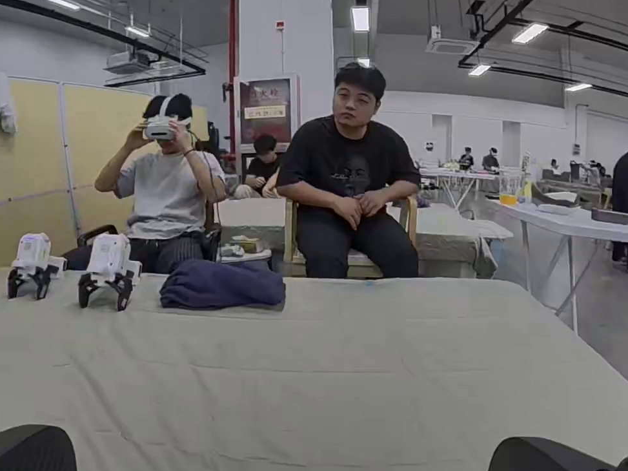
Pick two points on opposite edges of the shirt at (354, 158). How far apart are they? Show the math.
Physical size ≈ 55.7 cm
Opposite edges: (287, 149), (414, 166)
Size in the image = √((414 − 287)² + (166 − 149)²) = 128 px
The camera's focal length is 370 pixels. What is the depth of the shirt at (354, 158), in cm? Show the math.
Distance from the camera = focal length × physical size ÷ size in the image = 370 × 55.7 ÷ 128 = 161.0 cm
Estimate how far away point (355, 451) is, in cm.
44.1
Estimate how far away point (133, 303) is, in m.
0.935
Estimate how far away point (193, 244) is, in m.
1.357
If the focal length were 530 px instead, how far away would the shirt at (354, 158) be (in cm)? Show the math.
Distance from the camera = focal length × physical size ÷ size in the image = 530 × 55.7 ÷ 128 = 230.6 cm
